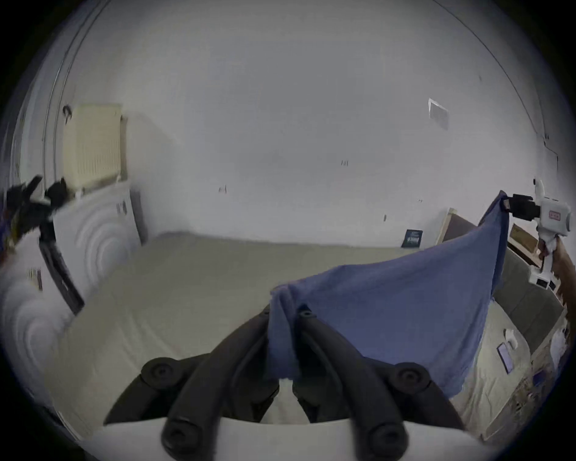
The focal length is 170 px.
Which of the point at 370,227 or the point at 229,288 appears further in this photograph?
the point at 370,227

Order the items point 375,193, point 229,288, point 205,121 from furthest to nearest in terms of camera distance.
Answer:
point 375,193, point 205,121, point 229,288

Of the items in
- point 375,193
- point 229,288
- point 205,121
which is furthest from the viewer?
point 375,193

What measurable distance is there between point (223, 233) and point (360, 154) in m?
0.900

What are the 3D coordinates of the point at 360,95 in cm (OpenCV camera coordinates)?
(37.8, -71.0, 67.1)

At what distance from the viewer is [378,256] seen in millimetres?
899

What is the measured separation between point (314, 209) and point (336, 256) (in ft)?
0.917

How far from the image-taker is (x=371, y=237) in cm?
101.9

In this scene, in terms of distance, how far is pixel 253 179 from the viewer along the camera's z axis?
864mm

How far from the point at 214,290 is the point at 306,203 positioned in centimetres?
62.6

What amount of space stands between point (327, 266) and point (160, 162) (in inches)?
43.17

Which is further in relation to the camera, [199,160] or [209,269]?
[199,160]

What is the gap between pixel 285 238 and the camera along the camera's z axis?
3.296ft

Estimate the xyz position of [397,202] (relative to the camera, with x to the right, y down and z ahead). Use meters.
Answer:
(0.680, -0.178, 0.925)

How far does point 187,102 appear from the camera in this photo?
661 mm

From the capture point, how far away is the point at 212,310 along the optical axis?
0.481 metres

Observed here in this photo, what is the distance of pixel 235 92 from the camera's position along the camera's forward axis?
0.665 meters

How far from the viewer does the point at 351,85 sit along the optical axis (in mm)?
650

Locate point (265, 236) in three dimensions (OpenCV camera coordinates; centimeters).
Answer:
(-13.2, 3.3, 99.7)

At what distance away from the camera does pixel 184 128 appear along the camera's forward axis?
726 mm

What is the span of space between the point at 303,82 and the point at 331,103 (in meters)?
0.182

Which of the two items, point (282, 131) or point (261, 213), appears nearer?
point (282, 131)

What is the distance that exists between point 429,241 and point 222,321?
1.442 meters
